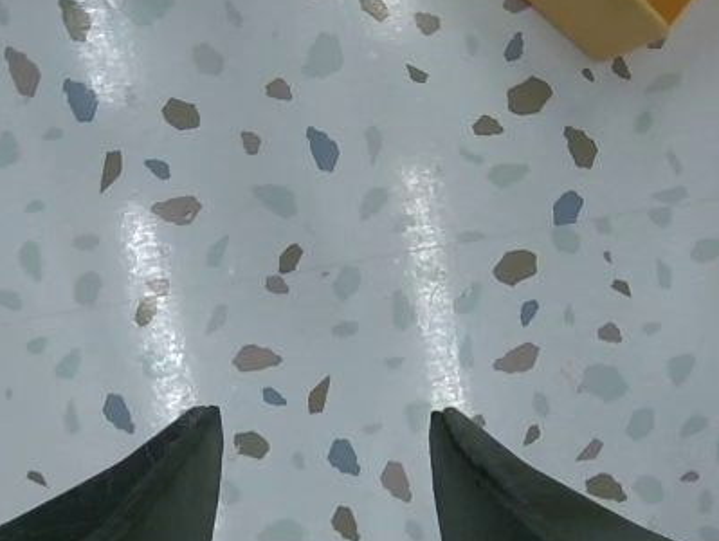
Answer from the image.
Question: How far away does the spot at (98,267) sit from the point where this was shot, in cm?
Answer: Close to 30.3 cm.

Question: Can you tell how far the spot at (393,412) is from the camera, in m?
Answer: Maybe 0.314 m.

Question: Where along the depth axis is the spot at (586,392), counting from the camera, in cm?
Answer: About 31.7 cm from the camera.

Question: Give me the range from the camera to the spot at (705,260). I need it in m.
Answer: Depth: 0.315 m.

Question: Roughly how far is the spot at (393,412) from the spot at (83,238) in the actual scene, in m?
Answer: That's roughly 0.154 m.

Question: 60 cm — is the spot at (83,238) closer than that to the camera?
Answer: yes

